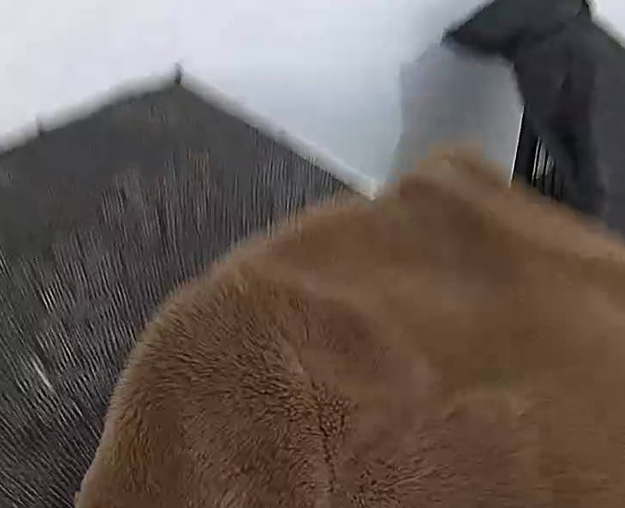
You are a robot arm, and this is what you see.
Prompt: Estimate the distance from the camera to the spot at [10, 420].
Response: 238 mm

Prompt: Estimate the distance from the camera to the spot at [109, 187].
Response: 397 mm

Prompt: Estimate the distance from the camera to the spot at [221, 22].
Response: 587 mm

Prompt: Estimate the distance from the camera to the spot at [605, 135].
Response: 652 mm

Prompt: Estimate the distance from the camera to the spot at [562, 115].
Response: 678 mm

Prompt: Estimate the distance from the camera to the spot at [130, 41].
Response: 528 mm

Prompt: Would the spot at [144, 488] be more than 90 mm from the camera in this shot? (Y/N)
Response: Y

